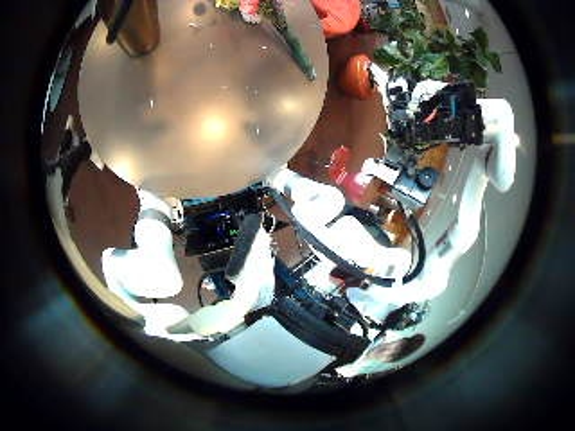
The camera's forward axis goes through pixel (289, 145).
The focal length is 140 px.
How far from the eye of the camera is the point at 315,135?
1.760 meters

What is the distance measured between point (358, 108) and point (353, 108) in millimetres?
256

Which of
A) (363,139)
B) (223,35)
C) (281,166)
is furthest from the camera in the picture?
(363,139)

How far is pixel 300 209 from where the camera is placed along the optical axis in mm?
333

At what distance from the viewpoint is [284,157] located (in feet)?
1.660

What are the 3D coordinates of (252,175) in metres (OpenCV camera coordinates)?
(-0.122, 0.096, 0.429)

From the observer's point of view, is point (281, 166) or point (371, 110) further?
point (371, 110)

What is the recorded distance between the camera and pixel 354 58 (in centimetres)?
149.3

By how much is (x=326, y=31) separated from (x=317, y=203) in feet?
4.942

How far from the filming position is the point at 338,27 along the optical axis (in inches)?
43.26

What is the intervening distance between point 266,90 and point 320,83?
0.919 ft

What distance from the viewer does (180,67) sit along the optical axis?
233mm

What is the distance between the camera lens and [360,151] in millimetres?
2909

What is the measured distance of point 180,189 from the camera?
0.288 meters

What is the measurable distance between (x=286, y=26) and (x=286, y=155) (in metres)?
0.440

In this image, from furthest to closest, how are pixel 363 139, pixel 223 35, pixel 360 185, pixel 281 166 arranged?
pixel 363 139, pixel 360 185, pixel 281 166, pixel 223 35

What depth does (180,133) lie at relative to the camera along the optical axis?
271 mm

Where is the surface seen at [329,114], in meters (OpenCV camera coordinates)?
(0.567, -0.451, 1.865)

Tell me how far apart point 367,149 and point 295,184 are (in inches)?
134.06

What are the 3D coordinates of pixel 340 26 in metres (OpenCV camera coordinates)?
(0.548, -1.297, 1.100)

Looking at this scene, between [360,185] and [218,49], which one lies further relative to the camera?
[360,185]

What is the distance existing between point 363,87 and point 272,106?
1.658 meters

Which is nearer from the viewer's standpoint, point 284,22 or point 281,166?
point 284,22
